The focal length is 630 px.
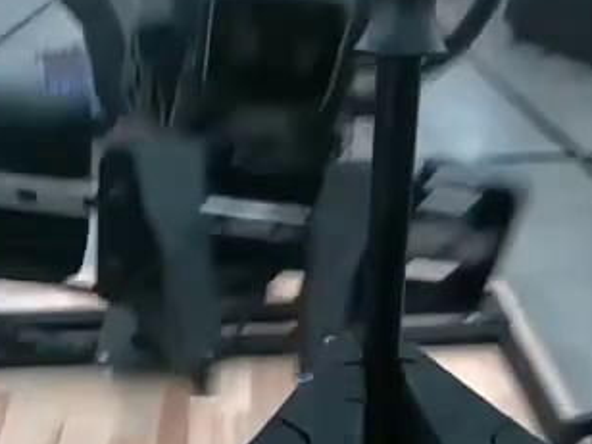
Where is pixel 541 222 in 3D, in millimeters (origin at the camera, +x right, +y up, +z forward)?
(989, -1, 2482)

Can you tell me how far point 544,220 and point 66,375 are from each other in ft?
7.383

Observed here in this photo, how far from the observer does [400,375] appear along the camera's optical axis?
0.088 meters

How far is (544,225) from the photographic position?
246.6cm

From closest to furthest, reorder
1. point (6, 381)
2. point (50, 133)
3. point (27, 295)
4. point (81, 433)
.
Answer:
1. point (50, 133)
2. point (81, 433)
3. point (6, 381)
4. point (27, 295)

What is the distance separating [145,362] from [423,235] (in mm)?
479

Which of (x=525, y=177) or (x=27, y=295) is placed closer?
(x=27, y=295)

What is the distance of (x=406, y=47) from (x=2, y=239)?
170 mm

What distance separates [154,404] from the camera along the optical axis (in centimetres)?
59.4

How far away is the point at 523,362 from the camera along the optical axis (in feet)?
2.031

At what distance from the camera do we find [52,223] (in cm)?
20.9

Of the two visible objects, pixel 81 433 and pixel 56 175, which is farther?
pixel 81 433

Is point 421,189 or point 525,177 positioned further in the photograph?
point 525,177

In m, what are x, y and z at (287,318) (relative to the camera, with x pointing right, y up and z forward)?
(-0.009, -0.107, 0.684)

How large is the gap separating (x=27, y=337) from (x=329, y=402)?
62.1 cm

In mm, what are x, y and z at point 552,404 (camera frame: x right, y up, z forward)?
(239, -170, 562)

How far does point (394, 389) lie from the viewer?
0.087 m

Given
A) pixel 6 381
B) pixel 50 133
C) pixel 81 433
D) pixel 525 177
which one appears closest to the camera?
pixel 50 133

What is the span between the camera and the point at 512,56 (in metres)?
4.387

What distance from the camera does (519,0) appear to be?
443.0 cm

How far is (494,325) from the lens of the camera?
663mm

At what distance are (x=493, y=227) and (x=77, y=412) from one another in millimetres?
491
